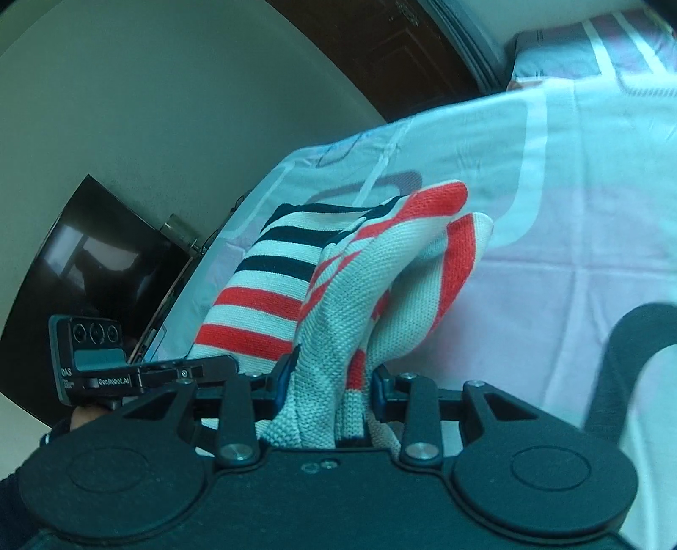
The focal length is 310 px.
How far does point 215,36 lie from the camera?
140.6 centimetres

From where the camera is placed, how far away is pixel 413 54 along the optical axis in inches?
57.92

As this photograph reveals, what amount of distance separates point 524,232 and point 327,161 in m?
0.477

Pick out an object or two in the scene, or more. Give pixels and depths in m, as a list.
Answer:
- dark television (85, 262): 1.099 m

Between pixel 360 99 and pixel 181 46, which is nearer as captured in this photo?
pixel 181 46

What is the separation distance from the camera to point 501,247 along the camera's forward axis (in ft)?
0.706

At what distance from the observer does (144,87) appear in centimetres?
127.2

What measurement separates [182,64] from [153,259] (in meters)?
1.176

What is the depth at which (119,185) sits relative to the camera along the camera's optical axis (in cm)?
131.0

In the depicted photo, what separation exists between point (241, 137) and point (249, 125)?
9.3cm

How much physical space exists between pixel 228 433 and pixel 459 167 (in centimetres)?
34.1

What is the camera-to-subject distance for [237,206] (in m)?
1.668

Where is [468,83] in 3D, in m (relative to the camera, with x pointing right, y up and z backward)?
(0.788, 1.203, -1.448)

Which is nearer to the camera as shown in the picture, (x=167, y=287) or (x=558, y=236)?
(x=558, y=236)

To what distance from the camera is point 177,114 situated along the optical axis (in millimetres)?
1416

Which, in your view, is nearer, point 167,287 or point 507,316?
point 507,316

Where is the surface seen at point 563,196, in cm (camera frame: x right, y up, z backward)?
(19.0, 7.7, -20.4)

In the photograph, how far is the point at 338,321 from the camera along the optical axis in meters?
0.107
